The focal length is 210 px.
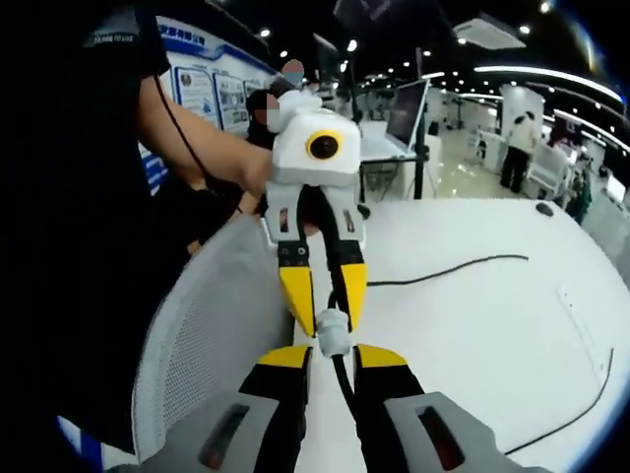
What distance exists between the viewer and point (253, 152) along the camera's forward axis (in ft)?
0.768

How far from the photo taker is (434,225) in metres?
0.492

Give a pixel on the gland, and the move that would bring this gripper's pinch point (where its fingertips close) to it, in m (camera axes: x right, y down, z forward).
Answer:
(334, 333), offset (0.002, -0.009, -0.008)

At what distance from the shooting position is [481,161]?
3.076m

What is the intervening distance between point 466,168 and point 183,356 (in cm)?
439.9

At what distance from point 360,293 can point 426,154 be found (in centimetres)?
69.6

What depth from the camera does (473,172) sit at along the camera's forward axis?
2.957 meters

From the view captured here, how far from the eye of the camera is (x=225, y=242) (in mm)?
299

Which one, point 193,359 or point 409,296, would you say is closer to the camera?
point 193,359

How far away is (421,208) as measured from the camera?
56.9 cm

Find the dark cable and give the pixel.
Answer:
(342, 379)

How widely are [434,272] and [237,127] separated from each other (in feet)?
9.496

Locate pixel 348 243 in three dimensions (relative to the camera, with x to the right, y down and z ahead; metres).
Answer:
(0.020, -0.001, 0.165)

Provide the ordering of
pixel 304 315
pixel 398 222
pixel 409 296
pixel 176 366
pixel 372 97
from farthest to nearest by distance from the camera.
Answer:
1. pixel 372 97
2. pixel 398 222
3. pixel 409 296
4. pixel 176 366
5. pixel 304 315

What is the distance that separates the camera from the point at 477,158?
318.9 cm

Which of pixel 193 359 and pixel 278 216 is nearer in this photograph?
pixel 278 216

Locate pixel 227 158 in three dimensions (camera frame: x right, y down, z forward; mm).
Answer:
(-130, -117, 242)

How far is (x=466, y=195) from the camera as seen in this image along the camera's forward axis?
227.2 centimetres

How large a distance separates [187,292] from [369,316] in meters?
0.273
